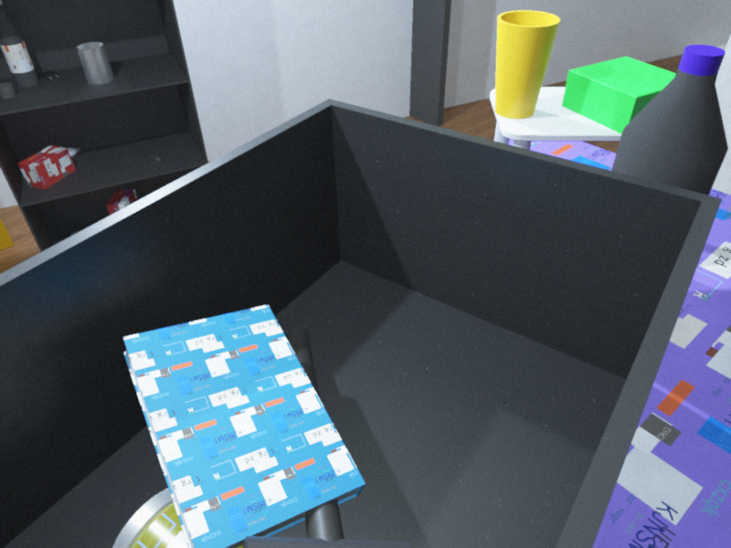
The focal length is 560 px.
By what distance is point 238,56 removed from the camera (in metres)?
2.730

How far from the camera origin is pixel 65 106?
5.836ft

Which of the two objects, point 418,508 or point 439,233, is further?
point 439,233

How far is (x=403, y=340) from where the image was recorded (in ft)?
2.081

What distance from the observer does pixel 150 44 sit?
1788 mm

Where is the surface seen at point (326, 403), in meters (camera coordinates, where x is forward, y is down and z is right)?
(0.567, 0.132, -0.040)

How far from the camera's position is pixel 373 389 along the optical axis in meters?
0.580

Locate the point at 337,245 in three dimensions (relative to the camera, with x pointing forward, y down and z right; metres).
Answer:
(0.733, -0.038, -0.037)

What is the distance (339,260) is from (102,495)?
0.389m

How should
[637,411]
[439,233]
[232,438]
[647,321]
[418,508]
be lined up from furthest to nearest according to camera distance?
1. [439,233]
2. [647,321]
3. [418,508]
4. [232,438]
5. [637,411]

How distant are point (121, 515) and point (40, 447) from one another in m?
0.090

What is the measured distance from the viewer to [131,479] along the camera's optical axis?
1.657ft

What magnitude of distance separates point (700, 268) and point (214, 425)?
2.122 feet

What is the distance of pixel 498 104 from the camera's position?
64.6 centimetres

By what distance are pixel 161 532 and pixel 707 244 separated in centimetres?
75.9

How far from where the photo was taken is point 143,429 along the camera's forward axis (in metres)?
0.547

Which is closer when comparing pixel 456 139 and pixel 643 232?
pixel 643 232
